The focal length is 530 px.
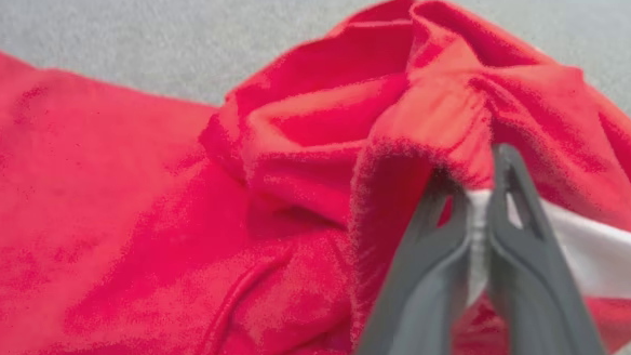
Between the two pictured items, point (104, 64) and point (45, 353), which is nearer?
point (45, 353)

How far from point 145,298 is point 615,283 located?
0.123 m

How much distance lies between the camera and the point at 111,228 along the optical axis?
173 millimetres

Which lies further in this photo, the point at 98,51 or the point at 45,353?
the point at 98,51

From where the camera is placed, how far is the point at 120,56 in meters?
0.224

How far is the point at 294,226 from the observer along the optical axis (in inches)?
6.90

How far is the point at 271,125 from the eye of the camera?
159mm

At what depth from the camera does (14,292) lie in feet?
0.519

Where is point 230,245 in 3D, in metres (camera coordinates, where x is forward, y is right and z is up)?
(0.179, -0.025, -0.021)

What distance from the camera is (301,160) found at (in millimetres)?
148

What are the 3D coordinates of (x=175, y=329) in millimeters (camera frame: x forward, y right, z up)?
(155, -35, -40)

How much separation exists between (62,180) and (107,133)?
2.1 centimetres

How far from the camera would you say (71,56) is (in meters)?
0.218

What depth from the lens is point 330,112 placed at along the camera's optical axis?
0.155m

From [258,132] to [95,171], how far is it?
0.060m

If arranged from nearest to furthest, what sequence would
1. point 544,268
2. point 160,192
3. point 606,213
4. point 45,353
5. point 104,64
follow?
point 544,268, point 606,213, point 45,353, point 160,192, point 104,64

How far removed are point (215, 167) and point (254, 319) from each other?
0.184 ft

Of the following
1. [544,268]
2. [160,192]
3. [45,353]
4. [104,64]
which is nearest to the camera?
[544,268]

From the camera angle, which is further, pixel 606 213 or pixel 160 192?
pixel 160 192

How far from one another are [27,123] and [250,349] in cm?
10.2

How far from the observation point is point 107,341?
0.500ft

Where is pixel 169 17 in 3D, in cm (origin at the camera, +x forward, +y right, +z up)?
(25.1, -6.3, 7.1)

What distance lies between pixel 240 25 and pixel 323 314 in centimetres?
15.3
